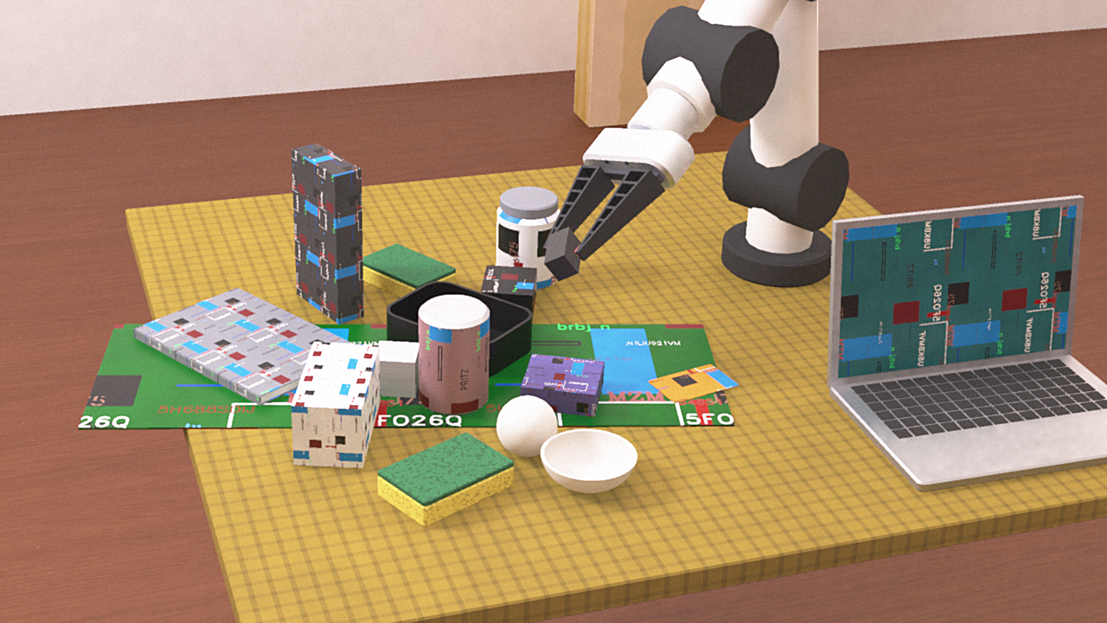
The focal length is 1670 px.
| measured depth of the spot at pixel (81, 360) (m) | 3.21 |
| camera-to-book located at (239, 343) distance (m) | 1.87 |
| depth to the jar located at (526, 229) (m) | 2.00 |
| proximity winner the can located at (453, 355) vs the spot at pixel (387, 296) | can located at (453, 355) |
| viewer distance to the laptop located at (965, 342) (m) | 1.87 |
| the spot at pixel (1032, 295) distance from viewpoint (m) | 1.88 |
| the spot at pixel (1067, 413) depth value (m) | 1.79 |
